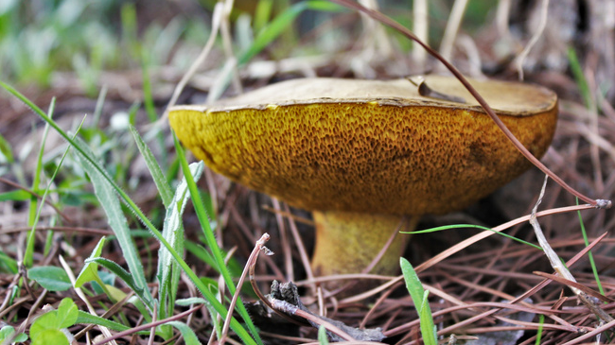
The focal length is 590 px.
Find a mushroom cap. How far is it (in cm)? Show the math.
Position in the image: (370, 141)
Endpoints: (183, 141), (549, 141)
Size in the image = 549 − 183 = 366 px
True size ≈ 9.8 cm
Distance = focal length × true size / size in the image = 590 × 9.8 / 366 = 15.8 cm
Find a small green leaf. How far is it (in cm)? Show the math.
Position in the image: (122, 276)
Endpoints: (92, 257), (151, 299)
Size in the image = √((151 − 92)² + (299 − 257)²) = 72 px
True size ≈ 1.9 cm
Distance = focal length × true size / size in the image = 590 × 1.9 / 72 = 15.6 cm
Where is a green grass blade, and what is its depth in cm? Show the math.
Position in the image: (211, 237)
Endpoints: (171, 131), (258, 343)
Size in the image = √((258 − 171)² + (343 − 131)²) = 229 px
True size ≈ 5.8 cm
Distance = focal length × true size / size in the image = 590 × 5.8 / 229 = 14.9 cm
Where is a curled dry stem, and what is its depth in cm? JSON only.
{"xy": [432, 53], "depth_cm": 14.3}
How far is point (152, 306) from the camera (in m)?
0.153
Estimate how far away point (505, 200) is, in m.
0.227
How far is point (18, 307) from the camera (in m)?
0.165
